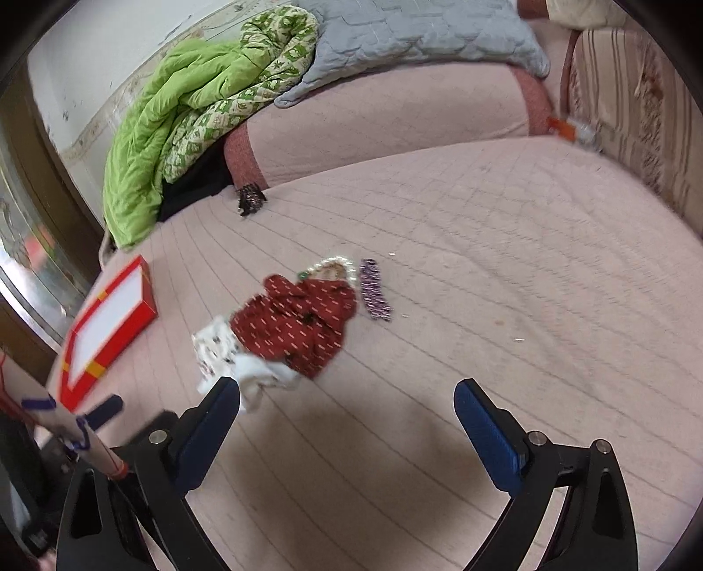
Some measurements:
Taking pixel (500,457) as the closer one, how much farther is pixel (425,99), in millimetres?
352 millimetres.

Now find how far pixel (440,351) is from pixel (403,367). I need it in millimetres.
30 millimetres.

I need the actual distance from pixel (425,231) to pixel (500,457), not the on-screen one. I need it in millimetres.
253 millimetres.

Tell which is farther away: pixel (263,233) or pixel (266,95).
Pixel (266,95).

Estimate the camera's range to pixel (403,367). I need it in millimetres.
186 millimetres.

